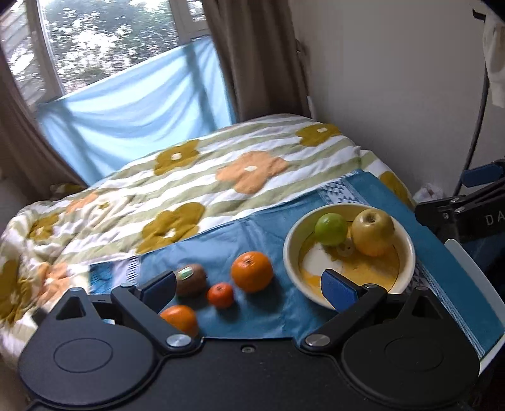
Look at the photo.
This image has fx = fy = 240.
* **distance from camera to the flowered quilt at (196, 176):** 100.4cm
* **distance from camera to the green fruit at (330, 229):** 34.5cm
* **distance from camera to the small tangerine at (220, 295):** 32.3cm
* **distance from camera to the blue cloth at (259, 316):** 31.3cm
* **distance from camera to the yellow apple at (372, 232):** 30.6cm
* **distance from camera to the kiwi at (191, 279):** 34.8cm
